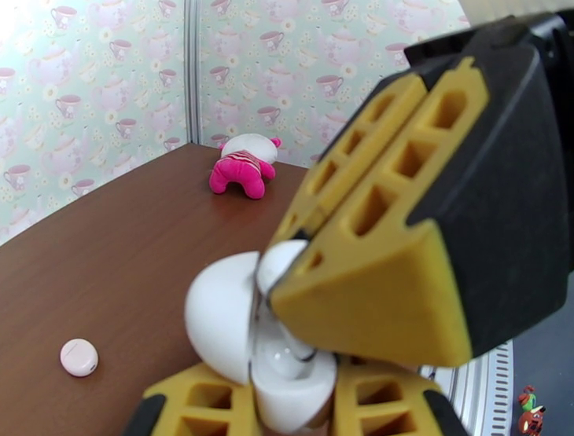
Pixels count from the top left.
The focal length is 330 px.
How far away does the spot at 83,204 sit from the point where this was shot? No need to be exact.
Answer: 60 centimeters
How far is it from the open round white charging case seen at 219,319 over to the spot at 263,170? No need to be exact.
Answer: 61 centimeters
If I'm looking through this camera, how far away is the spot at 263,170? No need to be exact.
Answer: 67 centimeters
